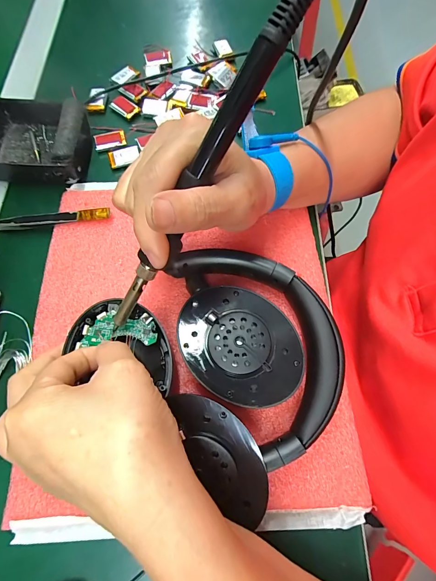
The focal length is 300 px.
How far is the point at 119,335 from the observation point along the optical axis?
212 mm

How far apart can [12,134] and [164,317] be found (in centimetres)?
26.1

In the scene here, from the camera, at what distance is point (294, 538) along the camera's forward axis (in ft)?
0.612

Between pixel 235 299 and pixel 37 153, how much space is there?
257 mm

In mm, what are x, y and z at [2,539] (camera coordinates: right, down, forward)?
(-140, 162, 182)

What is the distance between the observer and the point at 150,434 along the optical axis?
0.417 ft

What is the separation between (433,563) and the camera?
0.494 ft

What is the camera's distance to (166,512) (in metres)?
0.114

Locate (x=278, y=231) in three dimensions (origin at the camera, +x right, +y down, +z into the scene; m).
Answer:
(0.053, -0.051, 0.268)

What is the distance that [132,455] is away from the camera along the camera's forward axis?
0.119m

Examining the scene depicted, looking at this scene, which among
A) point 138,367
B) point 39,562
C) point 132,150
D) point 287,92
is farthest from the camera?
point 287,92

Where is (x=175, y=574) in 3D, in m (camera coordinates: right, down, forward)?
(-0.017, 0.109, 0.110)

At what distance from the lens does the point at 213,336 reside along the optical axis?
20.1cm

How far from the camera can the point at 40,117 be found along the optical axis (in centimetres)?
30.9

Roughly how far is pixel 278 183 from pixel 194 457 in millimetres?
187

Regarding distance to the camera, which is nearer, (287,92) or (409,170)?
(409,170)

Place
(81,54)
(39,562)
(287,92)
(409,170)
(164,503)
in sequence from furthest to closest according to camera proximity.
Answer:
1. (81,54)
2. (287,92)
3. (409,170)
4. (39,562)
5. (164,503)

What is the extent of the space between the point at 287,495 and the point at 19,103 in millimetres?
411

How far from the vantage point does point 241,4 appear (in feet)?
2.334

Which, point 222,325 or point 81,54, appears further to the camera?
point 81,54

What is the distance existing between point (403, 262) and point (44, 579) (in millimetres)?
305

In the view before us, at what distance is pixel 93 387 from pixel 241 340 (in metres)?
0.097
